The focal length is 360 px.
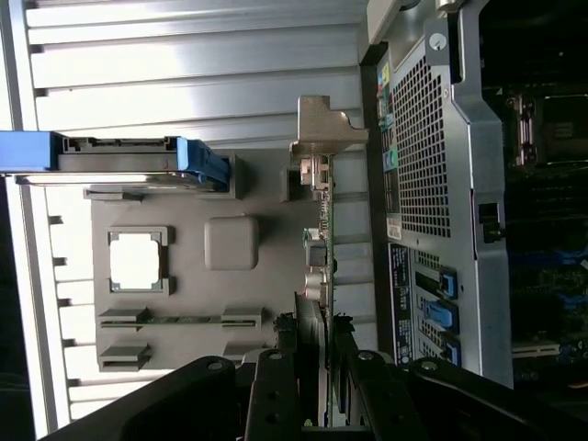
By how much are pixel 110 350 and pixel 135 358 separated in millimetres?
32

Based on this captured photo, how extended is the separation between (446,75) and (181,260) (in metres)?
0.264

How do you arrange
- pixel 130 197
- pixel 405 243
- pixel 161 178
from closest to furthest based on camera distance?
pixel 161 178, pixel 405 243, pixel 130 197

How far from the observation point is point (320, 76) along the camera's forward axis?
0.338 metres

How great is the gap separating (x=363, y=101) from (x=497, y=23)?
0.132m

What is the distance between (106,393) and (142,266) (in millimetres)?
141

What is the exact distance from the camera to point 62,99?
0.339 meters

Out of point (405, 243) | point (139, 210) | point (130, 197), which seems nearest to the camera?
point (405, 243)

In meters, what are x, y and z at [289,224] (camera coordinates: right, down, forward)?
(-0.003, 0.000, 0.340)

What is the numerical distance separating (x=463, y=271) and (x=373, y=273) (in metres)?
0.146

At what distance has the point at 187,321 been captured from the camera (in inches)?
12.84

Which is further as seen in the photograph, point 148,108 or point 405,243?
point 148,108

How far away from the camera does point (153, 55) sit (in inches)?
13.26

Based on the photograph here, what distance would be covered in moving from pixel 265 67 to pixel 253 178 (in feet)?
0.344

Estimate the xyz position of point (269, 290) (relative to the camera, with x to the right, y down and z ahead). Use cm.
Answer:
(-2.2, 6.2, 34.3)

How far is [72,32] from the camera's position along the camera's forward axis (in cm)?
33.6

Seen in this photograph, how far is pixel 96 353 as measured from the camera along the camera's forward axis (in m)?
0.342

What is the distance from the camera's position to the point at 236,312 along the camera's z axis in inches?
12.92

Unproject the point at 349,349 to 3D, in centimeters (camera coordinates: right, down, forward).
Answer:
(1.9, 4.1, 11.8)

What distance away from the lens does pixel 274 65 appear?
0.337m

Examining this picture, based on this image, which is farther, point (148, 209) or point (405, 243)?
point (148, 209)

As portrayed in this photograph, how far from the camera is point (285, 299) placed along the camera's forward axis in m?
0.344
